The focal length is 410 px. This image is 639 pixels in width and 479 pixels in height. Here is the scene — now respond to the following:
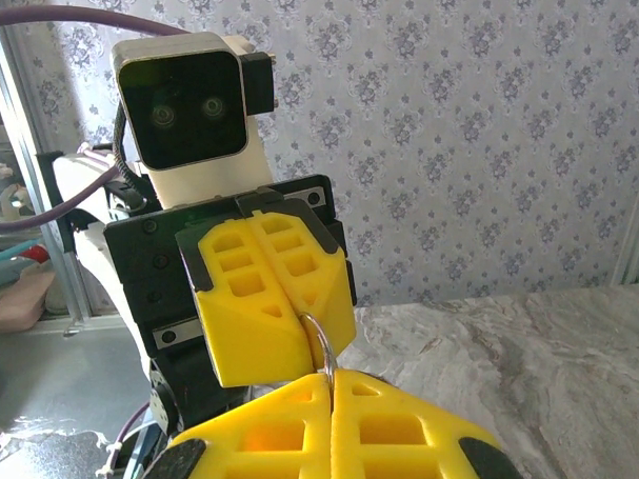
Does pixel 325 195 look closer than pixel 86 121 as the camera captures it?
Yes

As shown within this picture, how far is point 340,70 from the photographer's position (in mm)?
608

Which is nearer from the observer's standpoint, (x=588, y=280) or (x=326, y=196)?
(x=326, y=196)

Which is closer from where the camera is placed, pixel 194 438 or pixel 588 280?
pixel 194 438

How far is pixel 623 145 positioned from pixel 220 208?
79.4cm

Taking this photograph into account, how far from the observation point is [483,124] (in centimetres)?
66.2

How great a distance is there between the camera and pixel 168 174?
168 mm

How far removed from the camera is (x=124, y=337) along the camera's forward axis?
651mm

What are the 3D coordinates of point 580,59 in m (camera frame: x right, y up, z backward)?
(0.413, 0.285, -0.636)

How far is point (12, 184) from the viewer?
982 mm

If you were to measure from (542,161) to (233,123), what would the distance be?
0.685 m

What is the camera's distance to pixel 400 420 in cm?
7.2

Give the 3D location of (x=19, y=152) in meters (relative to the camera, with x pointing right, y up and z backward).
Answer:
(-0.424, 0.124, -0.582)

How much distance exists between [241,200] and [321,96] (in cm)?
49.3

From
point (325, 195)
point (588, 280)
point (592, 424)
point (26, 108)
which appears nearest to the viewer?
point (325, 195)

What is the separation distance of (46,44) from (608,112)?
2.841 feet

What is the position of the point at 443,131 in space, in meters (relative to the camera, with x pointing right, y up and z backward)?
(0.201, 0.176, -0.660)

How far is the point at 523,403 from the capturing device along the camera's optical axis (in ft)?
1.649

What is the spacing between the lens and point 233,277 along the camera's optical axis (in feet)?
0.424

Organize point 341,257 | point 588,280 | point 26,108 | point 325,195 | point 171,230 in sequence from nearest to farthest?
point 341,257
point 171,230
point 325,195
point 26,108
point 588,280

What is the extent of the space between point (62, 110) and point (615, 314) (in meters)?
0.917

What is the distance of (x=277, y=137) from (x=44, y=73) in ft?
1.089

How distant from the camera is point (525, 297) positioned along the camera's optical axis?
720mm
